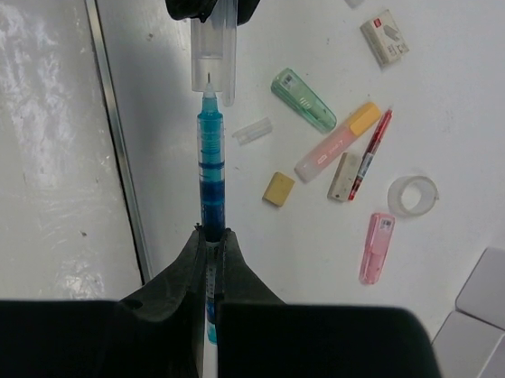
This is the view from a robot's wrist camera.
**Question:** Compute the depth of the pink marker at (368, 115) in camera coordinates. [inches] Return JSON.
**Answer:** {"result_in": 15.5}

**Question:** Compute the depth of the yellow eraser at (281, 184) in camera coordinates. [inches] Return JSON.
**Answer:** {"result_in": 15.0}

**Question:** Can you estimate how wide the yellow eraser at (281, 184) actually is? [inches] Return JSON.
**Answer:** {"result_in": 0.9}

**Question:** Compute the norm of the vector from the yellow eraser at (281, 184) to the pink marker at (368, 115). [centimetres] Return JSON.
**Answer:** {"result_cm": 12.7}

